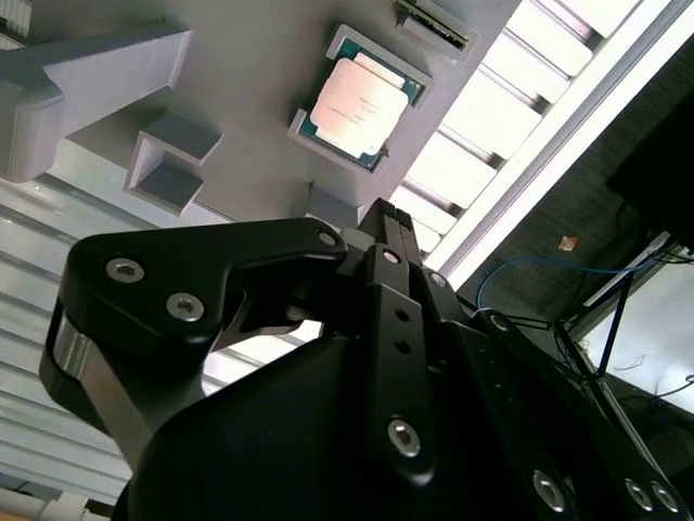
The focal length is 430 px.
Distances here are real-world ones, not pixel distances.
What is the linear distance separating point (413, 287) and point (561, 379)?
4.6 centimetres

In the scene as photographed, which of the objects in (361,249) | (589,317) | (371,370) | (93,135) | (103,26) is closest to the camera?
(371,370)

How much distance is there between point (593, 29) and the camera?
228mm

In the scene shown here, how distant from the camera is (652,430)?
1626 millimetres

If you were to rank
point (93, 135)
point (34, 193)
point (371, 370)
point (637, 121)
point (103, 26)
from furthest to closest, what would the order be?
point (637, 121) > point (34, 193) > point (93, 135) > point (103, 26) > point (371, 370)

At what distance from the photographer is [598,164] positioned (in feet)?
3.71

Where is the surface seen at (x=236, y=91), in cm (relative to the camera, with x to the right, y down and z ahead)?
(-6.1, -9.3, 23.9)

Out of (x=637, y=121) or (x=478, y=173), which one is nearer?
(x=478, y=173)

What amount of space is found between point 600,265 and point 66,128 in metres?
1.42

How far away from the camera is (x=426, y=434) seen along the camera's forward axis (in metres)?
0.07

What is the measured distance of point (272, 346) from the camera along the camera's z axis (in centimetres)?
35.3

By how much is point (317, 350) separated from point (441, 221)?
0.722 ft

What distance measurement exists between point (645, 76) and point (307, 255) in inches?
9.62

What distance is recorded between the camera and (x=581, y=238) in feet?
4.12

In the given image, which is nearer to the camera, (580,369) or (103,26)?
(103,26)

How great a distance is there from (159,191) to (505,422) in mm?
220

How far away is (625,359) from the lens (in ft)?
4.35

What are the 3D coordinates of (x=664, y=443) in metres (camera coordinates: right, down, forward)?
(1.184, 0.687, 1.577)

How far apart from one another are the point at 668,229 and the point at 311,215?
1023mm

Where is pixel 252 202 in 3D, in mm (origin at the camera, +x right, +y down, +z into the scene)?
(-60, -36, 276)

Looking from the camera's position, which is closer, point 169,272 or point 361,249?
point 169,272

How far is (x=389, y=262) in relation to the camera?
12.2 cm

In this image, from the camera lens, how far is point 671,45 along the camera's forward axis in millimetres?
231
